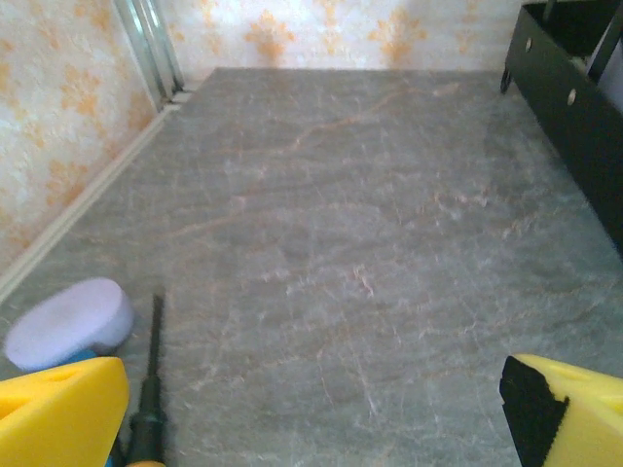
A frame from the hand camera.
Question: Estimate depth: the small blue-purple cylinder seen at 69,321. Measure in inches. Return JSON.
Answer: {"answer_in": 7.7}

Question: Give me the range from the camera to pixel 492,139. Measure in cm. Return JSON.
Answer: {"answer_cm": 31.7}

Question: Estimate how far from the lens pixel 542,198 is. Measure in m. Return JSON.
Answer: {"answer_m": 0.263}

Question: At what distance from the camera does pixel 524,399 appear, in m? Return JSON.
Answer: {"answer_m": 0.084}

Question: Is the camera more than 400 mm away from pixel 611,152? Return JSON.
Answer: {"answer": false}

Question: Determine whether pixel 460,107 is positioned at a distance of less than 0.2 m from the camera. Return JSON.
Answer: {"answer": false}

